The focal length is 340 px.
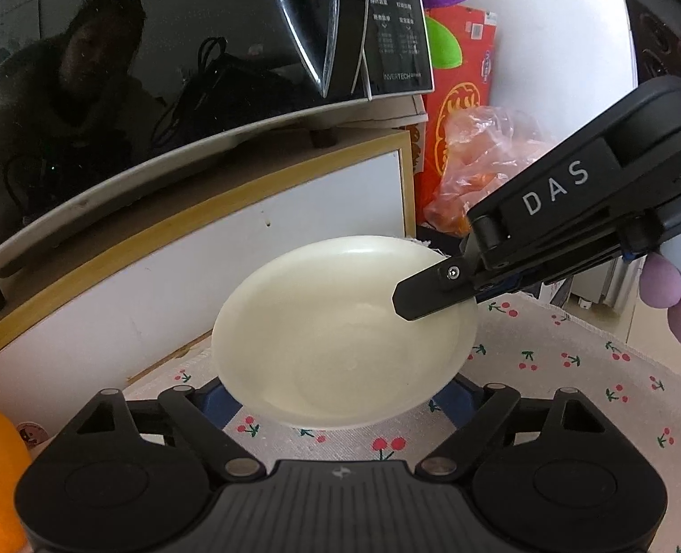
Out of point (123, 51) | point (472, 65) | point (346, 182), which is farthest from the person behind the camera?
point (472, 65)

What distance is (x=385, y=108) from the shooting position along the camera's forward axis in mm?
294

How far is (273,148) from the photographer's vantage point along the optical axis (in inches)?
10.41

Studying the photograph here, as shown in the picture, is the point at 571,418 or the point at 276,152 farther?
the point at 276,152

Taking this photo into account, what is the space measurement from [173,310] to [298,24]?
196 millimetres

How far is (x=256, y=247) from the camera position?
233 mm

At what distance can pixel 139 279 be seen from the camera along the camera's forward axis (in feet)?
0.596

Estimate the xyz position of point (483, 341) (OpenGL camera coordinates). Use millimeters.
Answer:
(79, -35, -170)

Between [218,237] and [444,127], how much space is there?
36.9 cm

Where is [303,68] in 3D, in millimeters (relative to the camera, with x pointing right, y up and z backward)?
(-21, 119, -163)

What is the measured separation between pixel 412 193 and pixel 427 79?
0.126m

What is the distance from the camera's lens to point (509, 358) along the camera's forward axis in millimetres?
156

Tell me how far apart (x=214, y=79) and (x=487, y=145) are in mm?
401

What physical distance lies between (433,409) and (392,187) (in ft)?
0.727

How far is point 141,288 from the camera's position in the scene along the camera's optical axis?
0.604 feet

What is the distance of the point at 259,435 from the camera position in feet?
0.465

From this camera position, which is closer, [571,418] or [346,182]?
[571,418]

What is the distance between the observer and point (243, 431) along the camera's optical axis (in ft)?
0.474

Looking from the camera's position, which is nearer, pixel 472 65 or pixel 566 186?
pixel 566 186

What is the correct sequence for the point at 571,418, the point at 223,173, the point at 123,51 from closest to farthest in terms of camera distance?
1. the point at 571,418
2. the point at 123,51
3. the point at 223,173

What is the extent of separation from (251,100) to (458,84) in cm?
38.6

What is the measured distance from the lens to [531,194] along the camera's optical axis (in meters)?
0.084

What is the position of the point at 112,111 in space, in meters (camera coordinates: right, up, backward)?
(-0.103, 0.076, -0.110)
